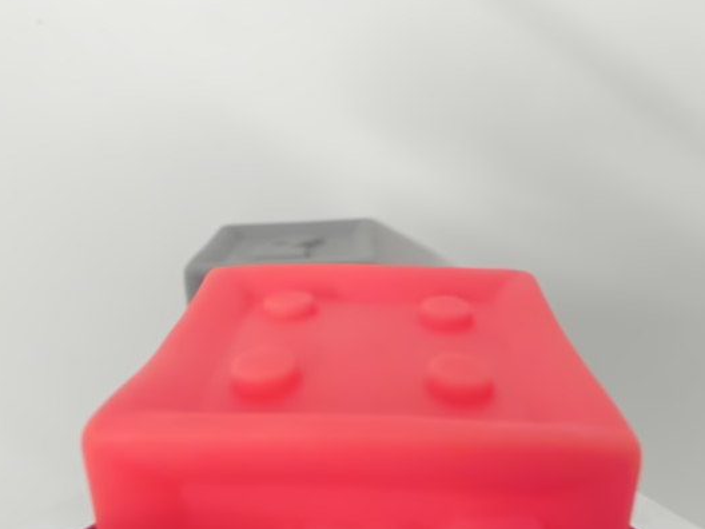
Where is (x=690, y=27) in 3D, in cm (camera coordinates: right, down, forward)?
(11.1, -7.8, 22.1)

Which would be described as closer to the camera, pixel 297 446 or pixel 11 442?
pixel 297 446

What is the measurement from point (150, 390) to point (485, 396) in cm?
3.6

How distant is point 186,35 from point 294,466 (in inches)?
7.59

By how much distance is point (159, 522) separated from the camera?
7.1 centimetres

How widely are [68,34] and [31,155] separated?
1.71 inches

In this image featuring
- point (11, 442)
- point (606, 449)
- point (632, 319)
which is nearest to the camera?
point (606, 449)

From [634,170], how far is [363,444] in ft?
0.655

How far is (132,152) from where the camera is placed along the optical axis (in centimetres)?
23.9

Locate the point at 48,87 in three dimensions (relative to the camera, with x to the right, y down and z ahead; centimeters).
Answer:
(-10.2, -5.9, 23.4)

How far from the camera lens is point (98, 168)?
0.789 ft

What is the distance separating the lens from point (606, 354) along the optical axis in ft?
0.829

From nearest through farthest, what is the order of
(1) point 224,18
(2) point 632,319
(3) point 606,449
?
(3) point 606,449
(1) point 224,18
(2) point 632,319

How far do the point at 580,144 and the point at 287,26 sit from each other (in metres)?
0.107

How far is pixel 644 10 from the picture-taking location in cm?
22.0

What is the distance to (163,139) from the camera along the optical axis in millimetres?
237

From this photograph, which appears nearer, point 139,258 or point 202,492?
point 202,492

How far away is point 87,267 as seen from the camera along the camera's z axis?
0.822 feet

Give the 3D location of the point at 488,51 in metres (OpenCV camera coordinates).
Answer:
(0.045, -0.071, 0.225)

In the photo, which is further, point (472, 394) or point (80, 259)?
point (80, 259)

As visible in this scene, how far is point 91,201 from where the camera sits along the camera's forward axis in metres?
0.244

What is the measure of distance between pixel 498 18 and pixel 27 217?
0.580 ft

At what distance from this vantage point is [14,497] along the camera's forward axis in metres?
0.277
